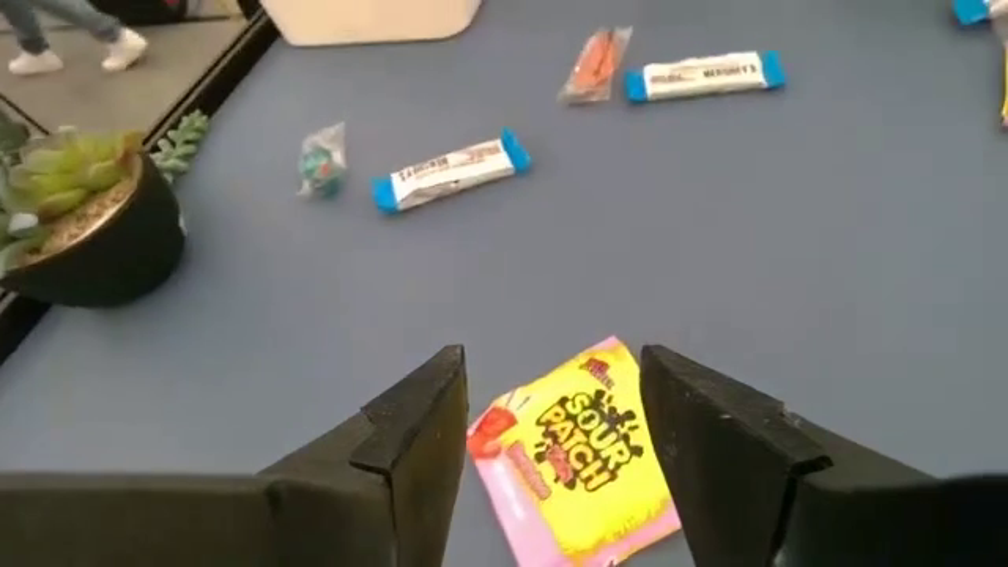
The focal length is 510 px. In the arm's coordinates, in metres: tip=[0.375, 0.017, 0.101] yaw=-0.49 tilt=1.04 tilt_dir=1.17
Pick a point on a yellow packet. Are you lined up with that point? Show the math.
Yellow packet: at (575, 459)
Going straight down, the gripper lands at: (579, 511)
Error right in the picture ≈ 0.001 m
Error up in the picture ≈ 0.020 m
Picture right, in the arm's axes = (cos(yaw), sin(yaw)) = (cos(-0.49), sin(-0.49)) = (0.882, -0.471)
Picture up, in the arm's axes = (-sin(yaw), cos(yaw)) = (0.471, 0.882)
Move = error right × picture right + error up × picture up = 0.001 × (0.882, -0.471) + 0.020 × (0.471, 0.882) = (0.010, 0.017) m
New position = tip + move = (0.375, 0.017) + (0.010, 0.017) = (0.385, 0.034) m
Distance to move = √(0.010² + 0.017²) = 0.01972 m
Lined up (within 0.02 m)? 0.01972 < 0.02, so yes
